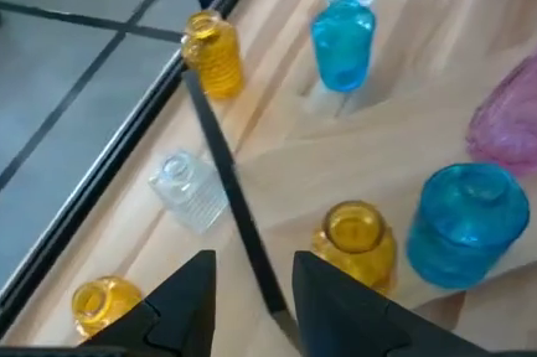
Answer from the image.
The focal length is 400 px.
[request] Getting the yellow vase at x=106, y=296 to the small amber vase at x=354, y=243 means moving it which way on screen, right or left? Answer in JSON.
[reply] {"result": "right"}
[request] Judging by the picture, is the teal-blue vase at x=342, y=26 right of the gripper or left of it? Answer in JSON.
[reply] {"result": "right"}
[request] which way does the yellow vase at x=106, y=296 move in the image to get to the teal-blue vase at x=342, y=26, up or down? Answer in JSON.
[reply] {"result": "up"}
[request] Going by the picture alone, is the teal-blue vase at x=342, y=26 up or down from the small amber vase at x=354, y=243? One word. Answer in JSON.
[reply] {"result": "up"}
